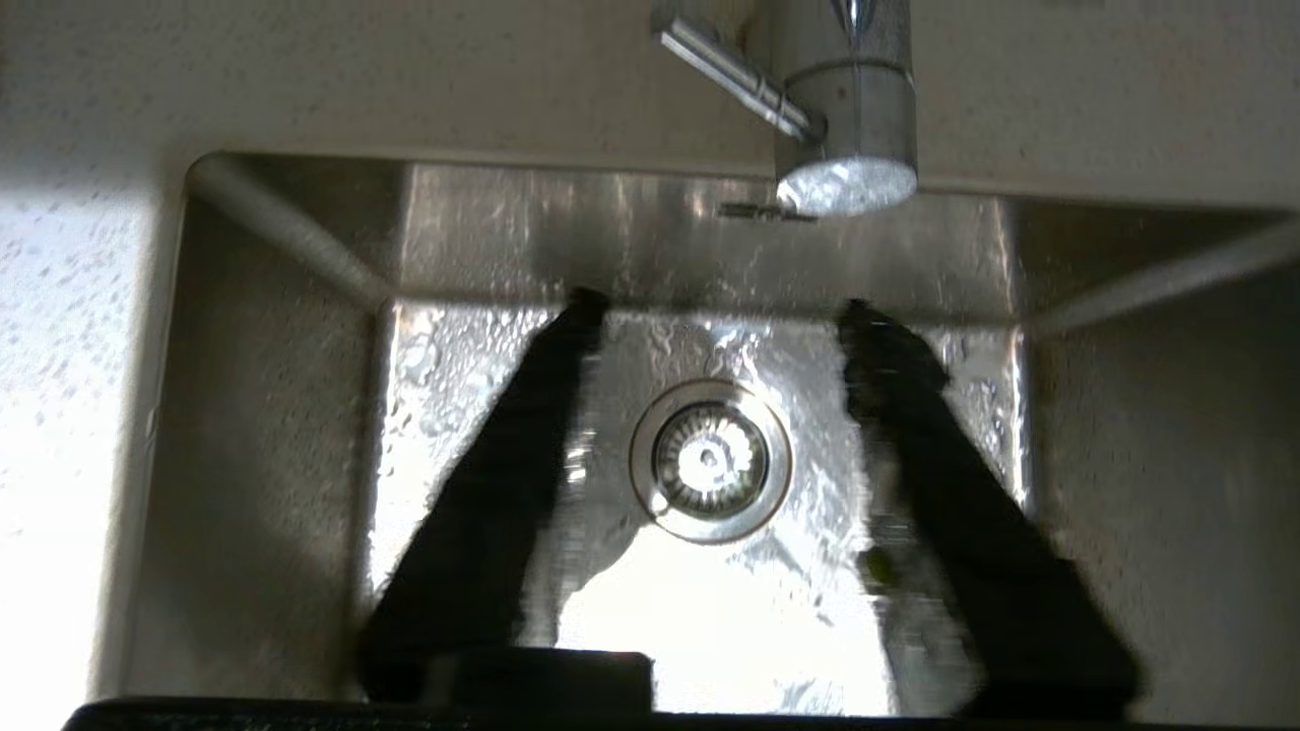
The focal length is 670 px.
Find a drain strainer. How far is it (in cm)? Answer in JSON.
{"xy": [711, 445], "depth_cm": 47.1}
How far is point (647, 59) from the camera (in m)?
0.28
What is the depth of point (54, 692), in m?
0.23
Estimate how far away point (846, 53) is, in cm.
20.6
